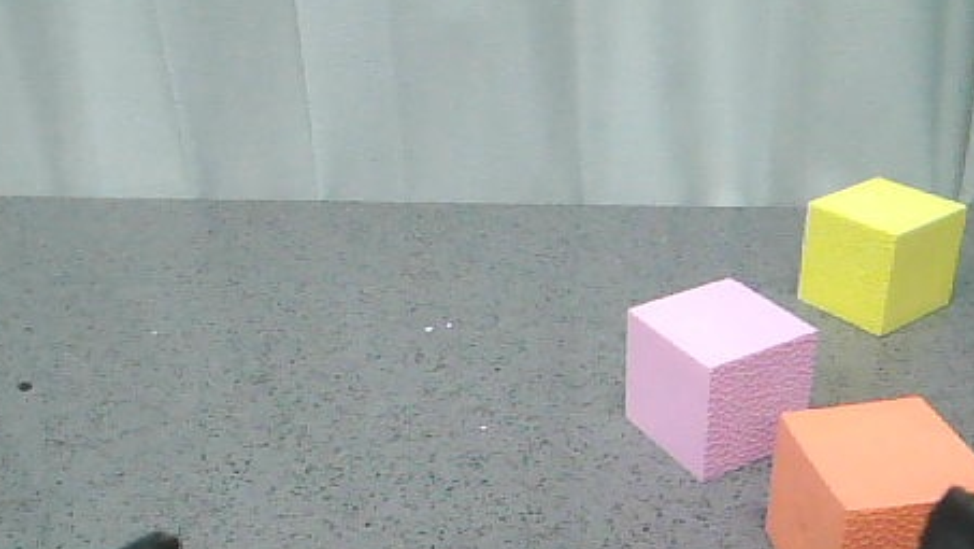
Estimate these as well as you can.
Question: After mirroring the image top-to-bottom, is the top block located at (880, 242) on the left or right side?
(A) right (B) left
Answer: A

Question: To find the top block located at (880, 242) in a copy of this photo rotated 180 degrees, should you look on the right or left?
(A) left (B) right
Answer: A

